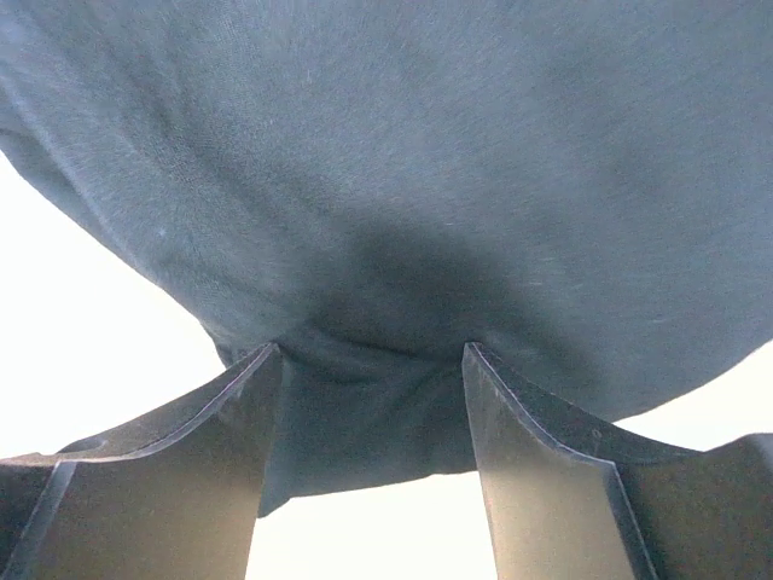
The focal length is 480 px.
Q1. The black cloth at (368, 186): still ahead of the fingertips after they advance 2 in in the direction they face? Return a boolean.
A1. false

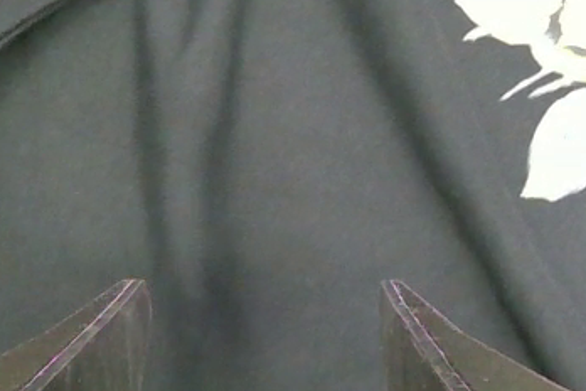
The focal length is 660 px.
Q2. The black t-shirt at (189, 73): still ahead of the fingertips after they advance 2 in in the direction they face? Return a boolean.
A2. true

